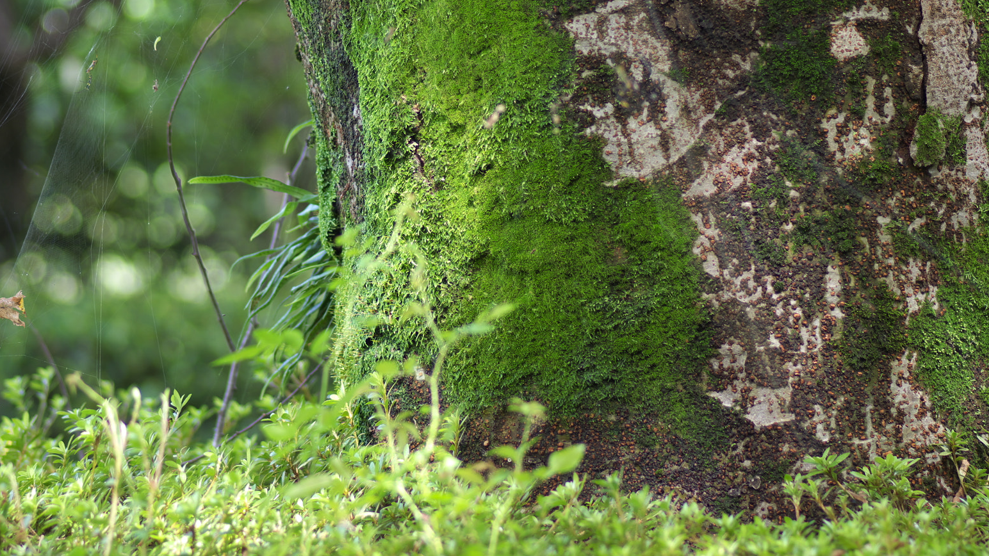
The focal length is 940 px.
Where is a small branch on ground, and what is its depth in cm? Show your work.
Pixel: (251, 320)
Edge pixels: (214, 444), (303, 145)
Size in pixels = √((303 - 214)² + (444 - 145)²) = 312 px
Actual size ≈ 26.7 cm
Distance = focal length × actual size / size in pixels = 940 × 26.7 / 312 = 80.4 cm
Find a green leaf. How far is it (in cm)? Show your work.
Pixel: (255, 182)
Edge pixels: (191, 179), (316, 196)
Size in pixels = √((316 - 191)² + (196 - 179)²) = 126 px
Actual size ≈ 10.7 cm
Distance = focal length × actual size / size in pixels = 940 × 10.7 / 126 = 79.8 cm
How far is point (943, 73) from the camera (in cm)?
54.2
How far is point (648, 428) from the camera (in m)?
0.524
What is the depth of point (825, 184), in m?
0.530
